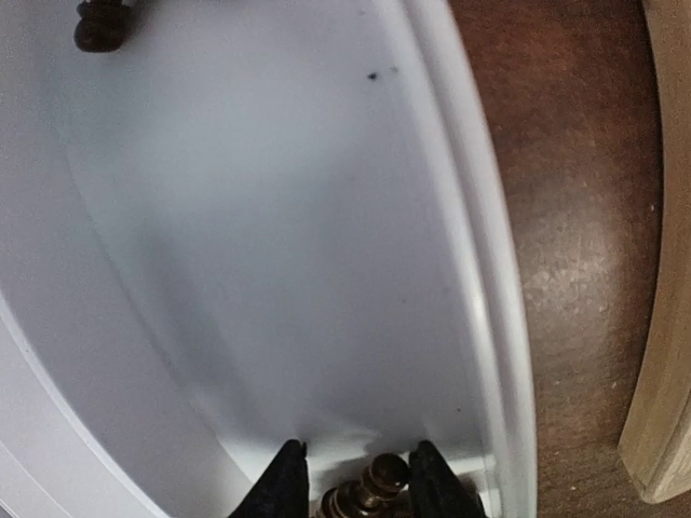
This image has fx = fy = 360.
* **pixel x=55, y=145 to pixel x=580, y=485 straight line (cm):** 19.5
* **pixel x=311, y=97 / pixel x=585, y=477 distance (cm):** 14.6
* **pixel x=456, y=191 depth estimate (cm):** 6.6
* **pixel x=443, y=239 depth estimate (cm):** 6.9
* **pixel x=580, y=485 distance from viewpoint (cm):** 10.2
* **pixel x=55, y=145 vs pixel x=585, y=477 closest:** pixel x=55, y=145
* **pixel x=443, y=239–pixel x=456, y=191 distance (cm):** 1.0
